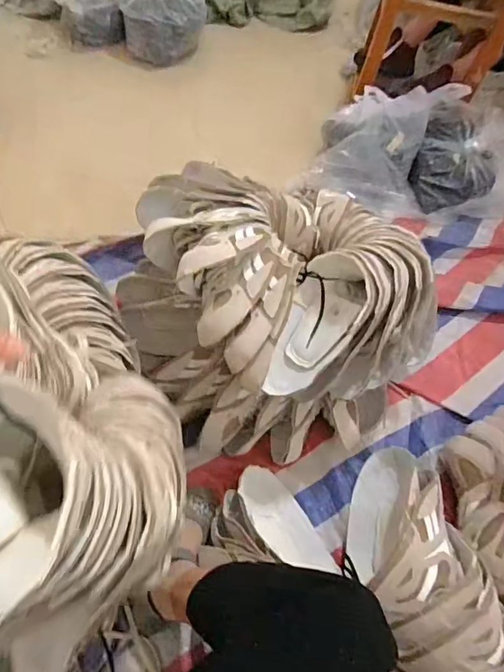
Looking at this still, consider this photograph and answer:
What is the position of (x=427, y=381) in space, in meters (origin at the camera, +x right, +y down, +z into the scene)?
(0.350, 0.094, 0.966)

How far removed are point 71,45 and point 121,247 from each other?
2.960 ft

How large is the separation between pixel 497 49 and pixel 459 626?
1.292 m

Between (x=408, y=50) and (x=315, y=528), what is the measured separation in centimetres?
130.7

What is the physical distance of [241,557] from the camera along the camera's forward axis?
0.630 meters

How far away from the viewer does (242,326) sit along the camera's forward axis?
67.2 cm

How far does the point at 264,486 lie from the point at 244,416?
12.4cm

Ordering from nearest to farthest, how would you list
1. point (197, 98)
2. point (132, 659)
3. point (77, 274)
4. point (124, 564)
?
1. point (124, 564)
2. point (132, 659)
3. point (77, 274)
4. point (197, 98)

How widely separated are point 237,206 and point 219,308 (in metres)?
0.232

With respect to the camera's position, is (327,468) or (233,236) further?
(327,468)

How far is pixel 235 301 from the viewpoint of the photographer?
67.5cm

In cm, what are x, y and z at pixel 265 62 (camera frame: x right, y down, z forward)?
(3.4, -86.8, 151.6)

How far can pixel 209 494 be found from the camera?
0.774 meters

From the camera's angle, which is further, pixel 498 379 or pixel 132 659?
pixel 498 379

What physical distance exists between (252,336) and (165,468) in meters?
0.251

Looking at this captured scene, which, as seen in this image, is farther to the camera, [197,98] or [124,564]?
[197,98]

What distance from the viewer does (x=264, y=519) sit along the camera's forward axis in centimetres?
73.1

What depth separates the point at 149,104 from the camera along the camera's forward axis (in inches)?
56.35

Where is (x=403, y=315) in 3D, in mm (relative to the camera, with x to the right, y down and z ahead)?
(239, -32, 771)

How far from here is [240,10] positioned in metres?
1.620

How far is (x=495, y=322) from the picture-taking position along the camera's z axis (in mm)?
1028

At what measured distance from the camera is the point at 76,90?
134.6 centimetres

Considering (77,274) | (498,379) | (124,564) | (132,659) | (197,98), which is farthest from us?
(197,98)
